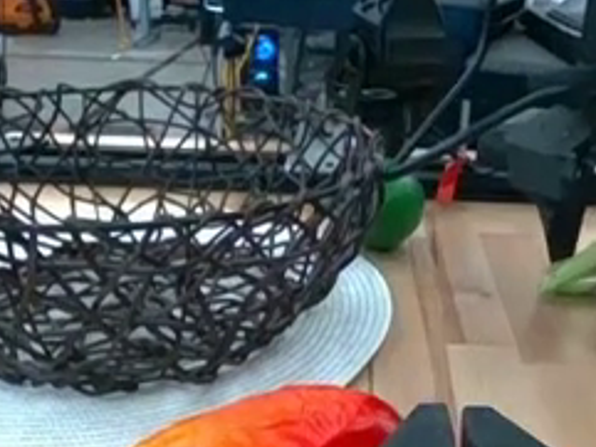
more distant of the surface at (x=159, y=183) / the surface at (x=80, y=329)	surface at (x=159, y=183)
camera range to the surface at (x=461, y=238) (centimeters)	60
the surface at (x=369, y=43) range from camera (centimeters)	69
closer to camera (the surface at (x=1, y=354) vs the surface at (x=426, y=109))	surface at (x=1, y=354)
